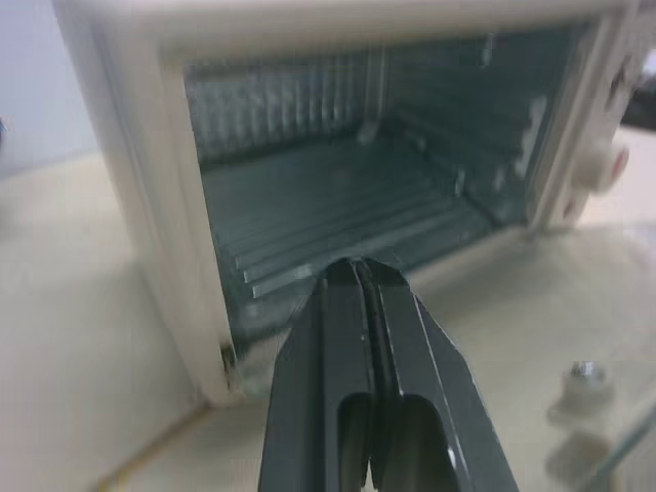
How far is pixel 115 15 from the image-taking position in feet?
0.346

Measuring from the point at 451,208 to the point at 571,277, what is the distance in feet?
0.334

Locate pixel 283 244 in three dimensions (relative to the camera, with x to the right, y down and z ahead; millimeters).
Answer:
(-31, -2, 284)

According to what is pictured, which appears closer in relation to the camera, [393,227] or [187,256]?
[187,256]

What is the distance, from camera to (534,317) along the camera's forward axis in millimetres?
268

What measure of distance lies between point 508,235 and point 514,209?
0.021 metres

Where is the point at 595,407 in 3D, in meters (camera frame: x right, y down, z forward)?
(0.143, 0.086, 0.214)

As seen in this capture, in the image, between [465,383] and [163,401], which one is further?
[163,401]

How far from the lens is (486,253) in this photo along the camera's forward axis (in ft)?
0.993

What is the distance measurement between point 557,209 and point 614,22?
129mm

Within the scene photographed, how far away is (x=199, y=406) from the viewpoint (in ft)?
0.705

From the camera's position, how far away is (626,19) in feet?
0.702

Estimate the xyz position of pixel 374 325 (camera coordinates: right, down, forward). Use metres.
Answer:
(0.008, 0.013, 0.070)

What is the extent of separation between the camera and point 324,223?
0.305m

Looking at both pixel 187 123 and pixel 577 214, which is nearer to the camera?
pixel 187 123

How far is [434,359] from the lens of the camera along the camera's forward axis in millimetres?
65

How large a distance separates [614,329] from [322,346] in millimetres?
273

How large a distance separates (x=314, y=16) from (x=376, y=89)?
12.01 inches

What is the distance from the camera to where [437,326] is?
2.82 inches

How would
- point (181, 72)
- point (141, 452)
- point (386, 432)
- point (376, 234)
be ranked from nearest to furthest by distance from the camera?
1. point (386, 432)
2. point (181, 72)
3. point (141, 452)
4. point (376, 234)

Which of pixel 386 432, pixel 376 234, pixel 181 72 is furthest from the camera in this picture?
pixel 376 234

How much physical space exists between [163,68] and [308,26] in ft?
0.146

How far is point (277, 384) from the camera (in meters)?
0.063
